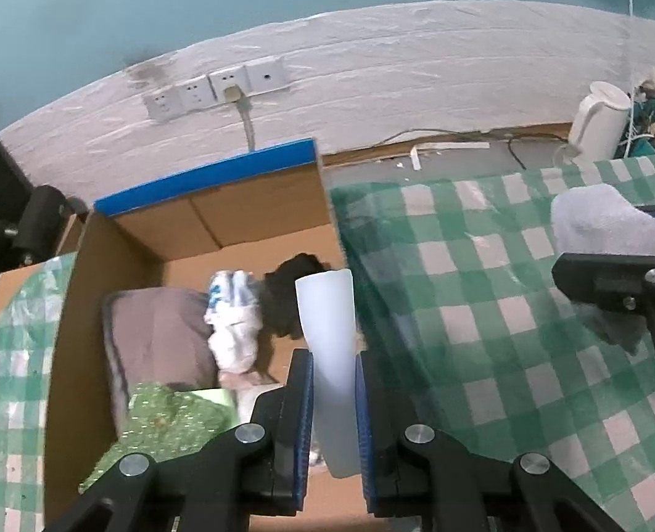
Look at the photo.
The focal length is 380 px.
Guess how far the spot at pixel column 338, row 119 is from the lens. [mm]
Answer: ~879 mm
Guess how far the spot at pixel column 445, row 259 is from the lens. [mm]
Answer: ~339 mm
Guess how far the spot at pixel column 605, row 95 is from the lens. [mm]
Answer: ~656 mm
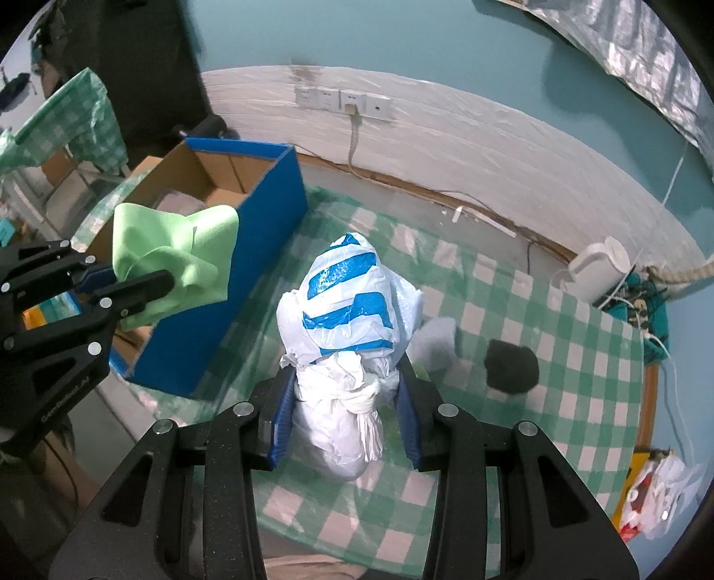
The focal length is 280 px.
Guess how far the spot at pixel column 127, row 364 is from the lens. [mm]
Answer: ~199 mm
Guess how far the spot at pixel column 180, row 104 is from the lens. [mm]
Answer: ~788 mm
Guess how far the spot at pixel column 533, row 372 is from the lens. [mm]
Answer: ~241 mm
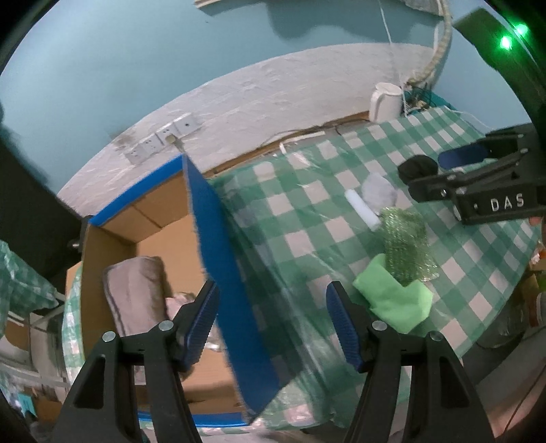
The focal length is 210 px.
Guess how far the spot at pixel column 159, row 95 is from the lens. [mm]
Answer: ~553 mm
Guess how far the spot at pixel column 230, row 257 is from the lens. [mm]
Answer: ~256 mm
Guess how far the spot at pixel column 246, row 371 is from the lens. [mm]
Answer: ~138 mm
